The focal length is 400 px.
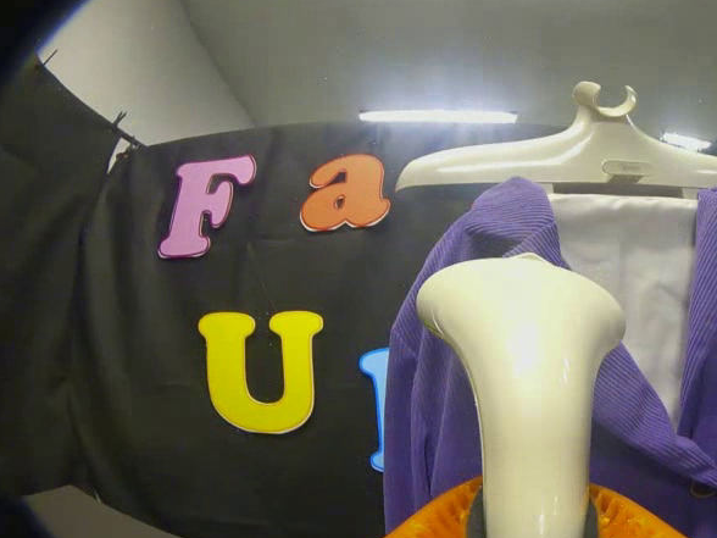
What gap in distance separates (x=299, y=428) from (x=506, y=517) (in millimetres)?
801

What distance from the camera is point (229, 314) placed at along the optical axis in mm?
923

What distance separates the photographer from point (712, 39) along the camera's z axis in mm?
1254

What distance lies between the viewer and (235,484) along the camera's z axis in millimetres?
776

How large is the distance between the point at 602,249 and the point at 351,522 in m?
0.816

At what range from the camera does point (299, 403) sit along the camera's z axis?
825 mm

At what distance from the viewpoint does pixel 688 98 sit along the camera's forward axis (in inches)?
73.31

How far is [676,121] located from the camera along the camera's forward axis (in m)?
2.155

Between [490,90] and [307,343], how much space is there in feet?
7.989

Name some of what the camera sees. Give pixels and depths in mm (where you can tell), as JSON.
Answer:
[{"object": "plain white panel", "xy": [638, 266], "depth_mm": 244}, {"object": "pale grey hanger", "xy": [595, 155]}, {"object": "garment steamer", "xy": [531, 425], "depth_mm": 100}]

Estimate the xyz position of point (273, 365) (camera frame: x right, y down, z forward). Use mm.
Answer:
(-203, 231, 867)

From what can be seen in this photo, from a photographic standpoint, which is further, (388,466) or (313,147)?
(313,147)

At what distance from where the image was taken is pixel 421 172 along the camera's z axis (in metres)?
0.349

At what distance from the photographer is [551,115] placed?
2562mm

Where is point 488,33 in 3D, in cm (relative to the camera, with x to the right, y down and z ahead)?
(55.4, -159.3, 188.2)

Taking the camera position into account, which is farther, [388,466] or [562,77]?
[562,77]

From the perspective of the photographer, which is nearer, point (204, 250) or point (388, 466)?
point (388, 466)

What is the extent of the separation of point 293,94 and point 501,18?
1.533m
